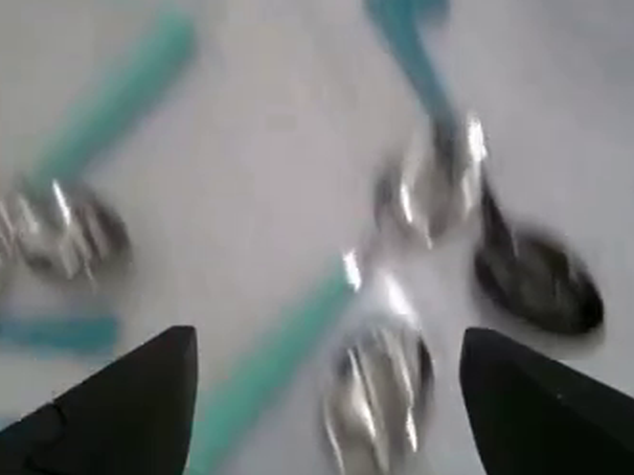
### At what distance from the camera does the surface at (590, 62) appear? I need it in inches. No need to be exact.
12 inches

### At what distance from the camera does the surface at (54, 96) appear? I need it in inches. No need to be exact.
12 inches

### At what distance from the camera does the surface at (311, 433) appear? I need it in inches. No need to be exact.
10 inches

### At what distance from the camera does the surface at (443, 351) appear? I need it in inches. No need to be exact.
10 inches

